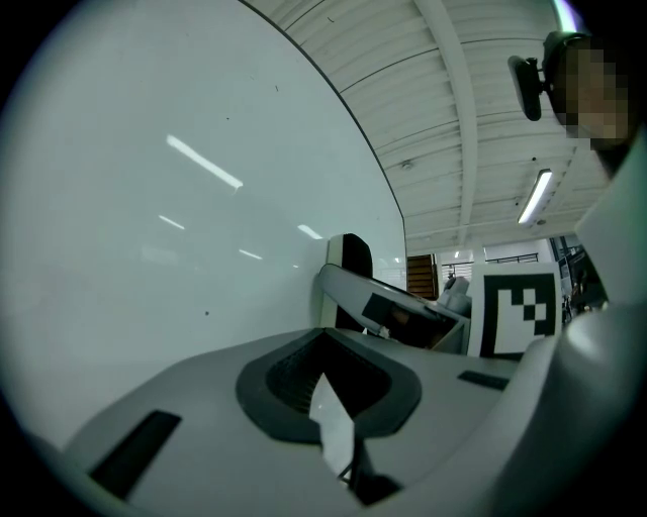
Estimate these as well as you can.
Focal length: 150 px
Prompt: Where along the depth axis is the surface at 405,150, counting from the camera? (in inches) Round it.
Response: Looks like 55 in.

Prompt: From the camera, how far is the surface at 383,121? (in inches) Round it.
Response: It's 45 in away.

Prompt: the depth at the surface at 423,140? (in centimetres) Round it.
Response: Looks like 124 cm.

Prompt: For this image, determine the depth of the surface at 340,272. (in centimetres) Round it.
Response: The depth is 14 cm.

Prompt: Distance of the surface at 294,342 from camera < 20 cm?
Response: Yes.

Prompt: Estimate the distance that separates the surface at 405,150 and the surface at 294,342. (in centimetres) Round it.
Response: About 205 cm.

